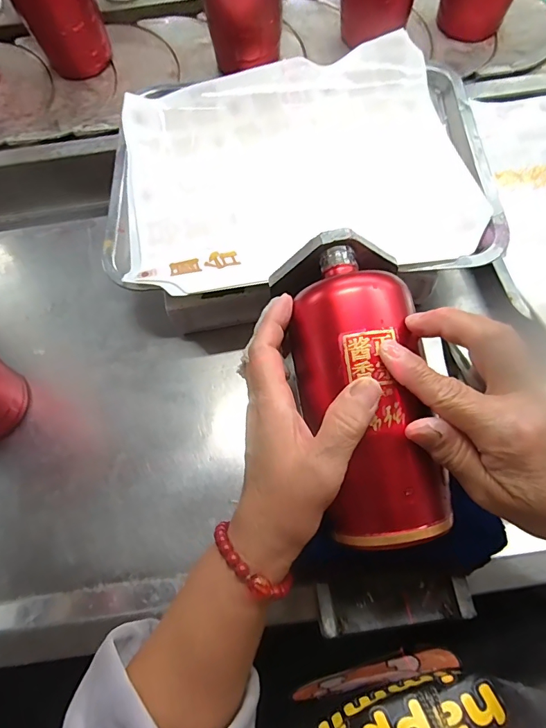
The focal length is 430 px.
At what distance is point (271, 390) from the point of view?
24.4cm

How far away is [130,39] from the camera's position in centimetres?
55.1

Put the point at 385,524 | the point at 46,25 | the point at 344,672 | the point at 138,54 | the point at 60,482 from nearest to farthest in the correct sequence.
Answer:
the point at 385,524 < the point at 344,672 < the point at 60,482 < the point at 46,25 < the point at 138,54

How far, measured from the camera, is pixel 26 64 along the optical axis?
54.8 cm

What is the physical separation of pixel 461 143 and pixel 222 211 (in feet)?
0.78

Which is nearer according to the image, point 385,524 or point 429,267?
point 385,524

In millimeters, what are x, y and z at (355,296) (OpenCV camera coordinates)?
(53, -43, 274)

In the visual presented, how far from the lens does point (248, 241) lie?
1.288 ft

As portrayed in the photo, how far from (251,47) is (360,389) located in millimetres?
451

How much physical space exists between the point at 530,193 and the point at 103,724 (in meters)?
0.56

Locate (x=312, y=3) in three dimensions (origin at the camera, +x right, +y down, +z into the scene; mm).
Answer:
(51, -455, 556)

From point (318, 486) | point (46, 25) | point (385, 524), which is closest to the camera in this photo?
point (318, 486)

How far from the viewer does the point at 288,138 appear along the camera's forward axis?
1.469ft

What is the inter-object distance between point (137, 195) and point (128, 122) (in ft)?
0.31

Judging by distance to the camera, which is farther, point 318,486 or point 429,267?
point 429,267

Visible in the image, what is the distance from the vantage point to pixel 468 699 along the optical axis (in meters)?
0.22

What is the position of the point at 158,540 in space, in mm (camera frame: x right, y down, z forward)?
(-92, 142, 341)

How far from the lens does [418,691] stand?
0.740 feet

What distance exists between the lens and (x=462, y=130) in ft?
1.37

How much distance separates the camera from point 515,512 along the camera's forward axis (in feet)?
0.72

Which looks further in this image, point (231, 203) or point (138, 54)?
point (138, 54)

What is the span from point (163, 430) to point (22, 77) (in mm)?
492

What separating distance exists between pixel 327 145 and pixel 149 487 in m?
0.37
